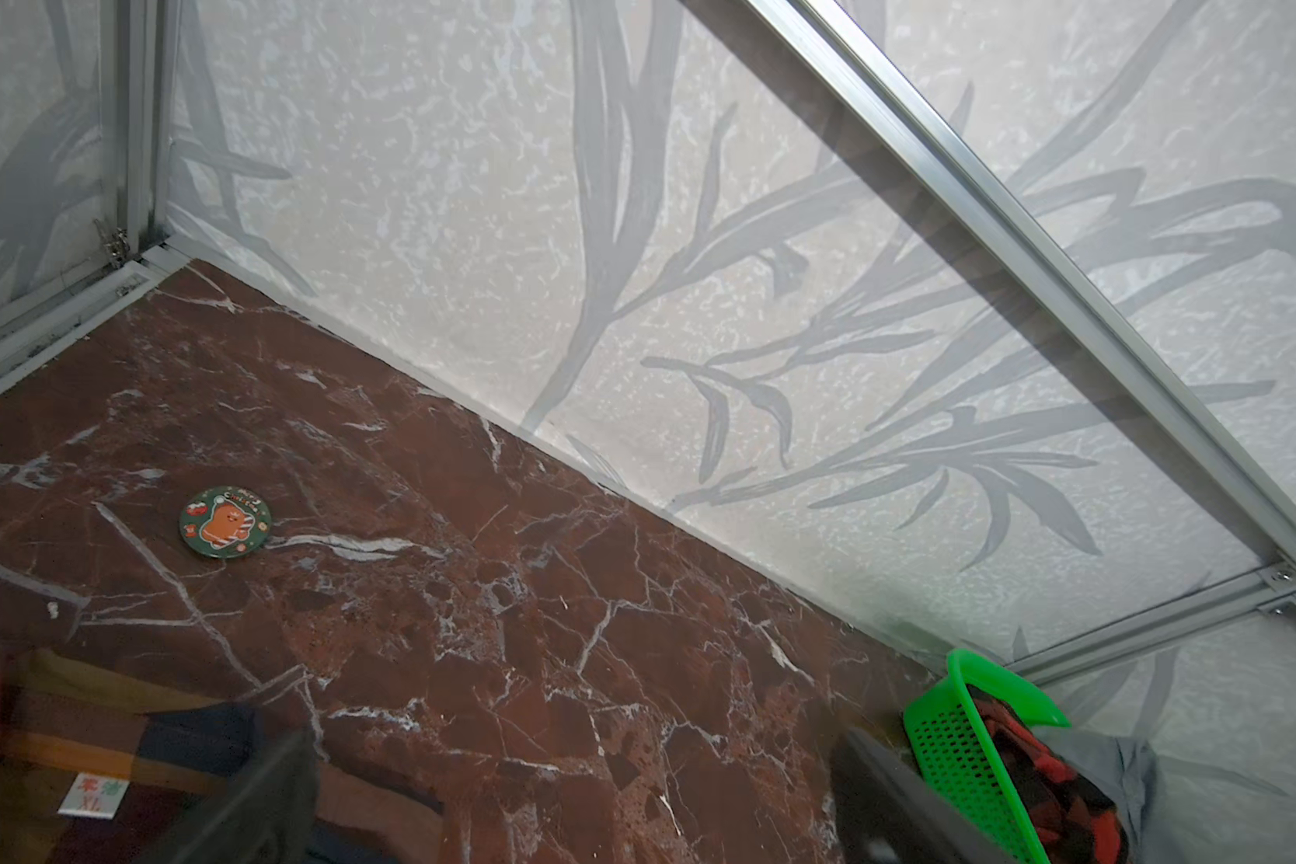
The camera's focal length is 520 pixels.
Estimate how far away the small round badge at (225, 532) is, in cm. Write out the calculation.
True size ≈ 4.6 cm
Opposite edges: (225, 486), (225, 558)
Size in the image = 558 - 486 = 72 px
Depth = focal length · true size / size in the image = 520 · 4.6 / 72 = 33.2 cm
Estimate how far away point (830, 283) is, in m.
0.46
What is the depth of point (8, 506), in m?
0.28
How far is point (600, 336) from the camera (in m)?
0.52
